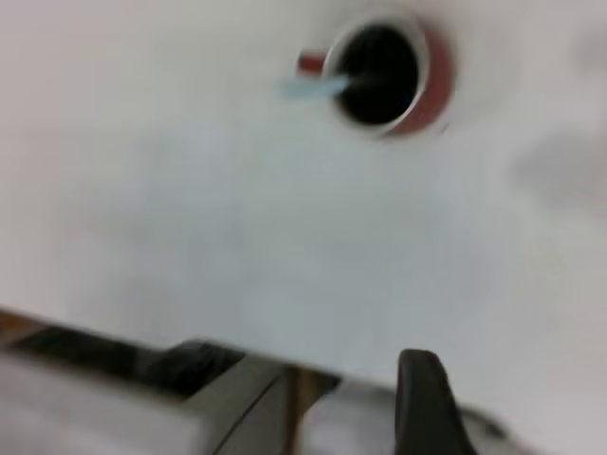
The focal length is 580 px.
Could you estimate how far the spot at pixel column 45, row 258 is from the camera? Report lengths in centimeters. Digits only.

75.0

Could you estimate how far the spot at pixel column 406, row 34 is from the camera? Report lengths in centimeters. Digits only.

42.0

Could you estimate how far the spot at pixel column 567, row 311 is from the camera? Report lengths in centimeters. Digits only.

48.4

